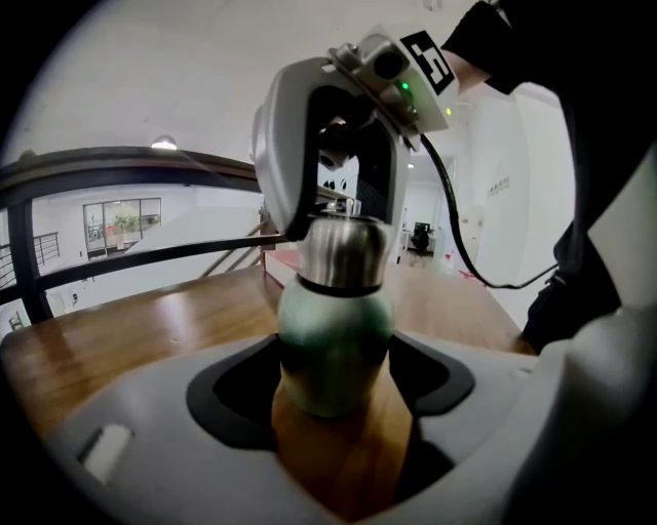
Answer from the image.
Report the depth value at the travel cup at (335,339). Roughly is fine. Approx. 3 in.
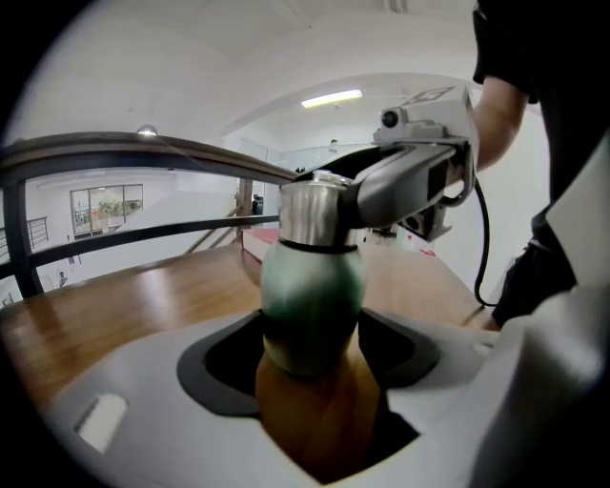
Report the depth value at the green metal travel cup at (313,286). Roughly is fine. Approx. 3 in.
